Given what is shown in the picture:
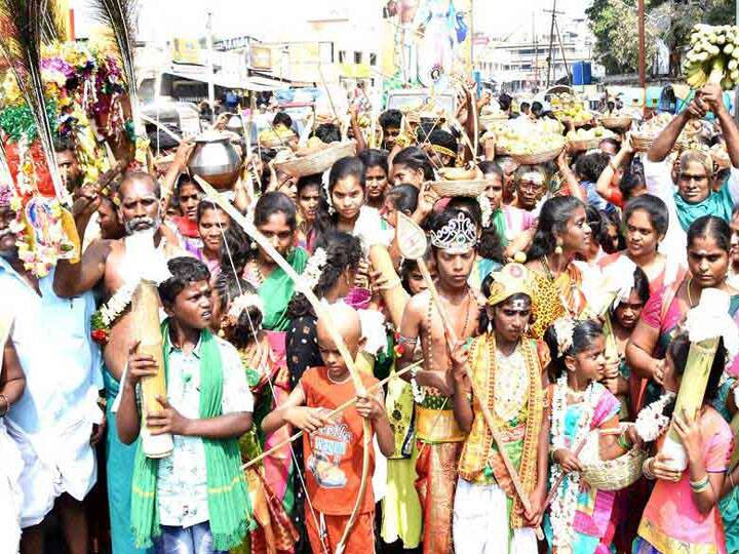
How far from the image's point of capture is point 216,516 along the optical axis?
3631 mm

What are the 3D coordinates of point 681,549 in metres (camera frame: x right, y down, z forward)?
(1.21, 1.06, 3.54)

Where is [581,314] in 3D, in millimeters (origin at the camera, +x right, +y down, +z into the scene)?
(1027, 182, 4414)

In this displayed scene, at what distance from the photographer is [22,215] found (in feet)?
12.8

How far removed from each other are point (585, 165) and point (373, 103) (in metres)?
2.28

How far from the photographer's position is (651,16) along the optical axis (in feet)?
131

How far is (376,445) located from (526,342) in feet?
3.28

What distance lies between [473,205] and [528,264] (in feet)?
1.43

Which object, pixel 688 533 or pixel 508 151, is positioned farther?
pixel 508 151

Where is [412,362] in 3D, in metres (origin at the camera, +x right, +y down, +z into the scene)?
(0.19, 0.39, 4.16)

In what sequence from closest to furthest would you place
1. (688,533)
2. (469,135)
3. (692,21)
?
1. (688,533)
2. (469,135)
3. (692,21)

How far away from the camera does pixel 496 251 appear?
5.28 metres

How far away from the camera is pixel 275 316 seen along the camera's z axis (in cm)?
458

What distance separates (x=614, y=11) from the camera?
44625 mm

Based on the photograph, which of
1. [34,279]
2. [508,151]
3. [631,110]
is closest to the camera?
[34,279]

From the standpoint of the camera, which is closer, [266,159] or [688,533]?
[688,533]

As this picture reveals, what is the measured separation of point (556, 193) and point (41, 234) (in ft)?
14.2

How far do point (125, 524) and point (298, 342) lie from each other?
1182 mm

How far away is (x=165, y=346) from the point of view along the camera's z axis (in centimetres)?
370

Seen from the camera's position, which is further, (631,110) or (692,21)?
(692,21)

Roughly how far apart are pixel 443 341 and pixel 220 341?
3.25 feet

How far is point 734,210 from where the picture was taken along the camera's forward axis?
4695 millimetres

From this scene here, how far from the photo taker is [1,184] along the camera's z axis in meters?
4.07
